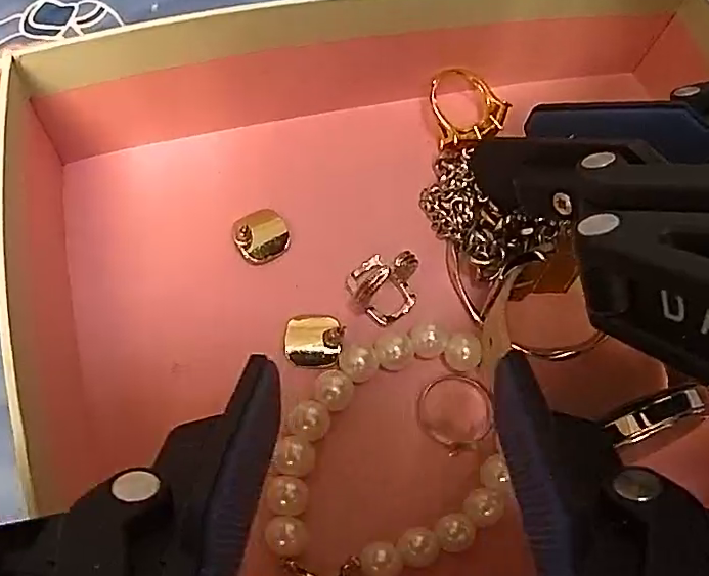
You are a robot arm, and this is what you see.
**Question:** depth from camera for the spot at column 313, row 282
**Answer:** 16.0 cm

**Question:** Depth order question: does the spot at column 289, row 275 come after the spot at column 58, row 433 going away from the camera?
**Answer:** yes

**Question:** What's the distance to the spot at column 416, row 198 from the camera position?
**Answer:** 17.1 cm

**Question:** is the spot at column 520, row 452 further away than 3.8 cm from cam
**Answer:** yes

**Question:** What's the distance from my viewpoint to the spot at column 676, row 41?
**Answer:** 17.3 cm

